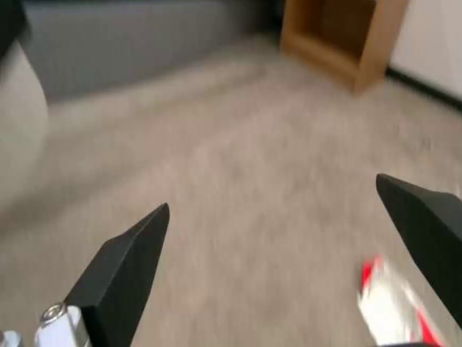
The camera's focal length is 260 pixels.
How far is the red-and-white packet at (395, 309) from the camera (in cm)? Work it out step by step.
Actual span ≈ 8.6 cm
Opposite edges: (368, 326), (417, 297)
Span in pixels = √((417 − 368)² + (326 − 297)²) = 57 px
Depth = focal length × actual span ÷ span in pixels = 260 × 8.6 ÷ 57 = 39.2 cm
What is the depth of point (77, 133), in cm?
59.2
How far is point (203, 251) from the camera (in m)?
0.445
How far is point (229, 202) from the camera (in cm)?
53.0
